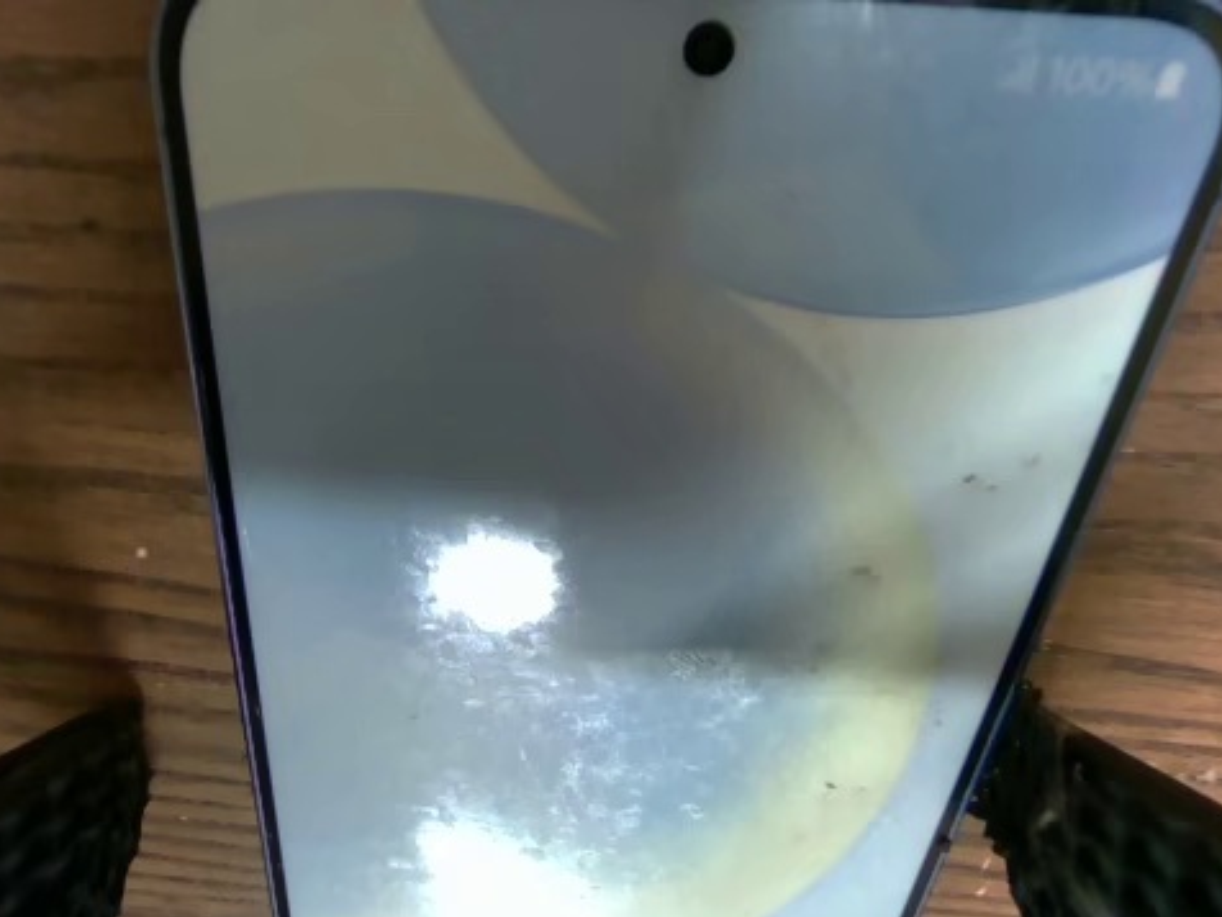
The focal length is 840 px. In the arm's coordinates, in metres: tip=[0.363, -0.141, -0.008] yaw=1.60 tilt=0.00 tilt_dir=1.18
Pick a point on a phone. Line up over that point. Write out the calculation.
Phone: at (684, 281)
Going straight down, the gripper lands at: (533, 759)
Gap right in the image ≈ 0.011 m
Gap up in the image ≈ 0.058 m
Image right, in the arm's axes = (cos(yaw), sin(yaw)) = (cos(1.60), sin(1.60)) = (-0.029, 1.000)
Image up, in the arm's axes = (-sin(yaw), cos(yaw)) = (-1.000, -0.029)
Move = gap right × image right + gap up × image up = 0.011 × (-0.029, 1.000) + 0.058 × (-1.000, -0.029) = (-0.058, 0.009) m
Goal = tip + move = (0.363, -0.141) + (-0.058, 0.009) = (0.305, -0.132) m
Distance to move = √((-0.058)² + 0.009²) = 0.059 m
Lined up before moving (within 0.02 m)? 0.059 ≥ 0.02, so no
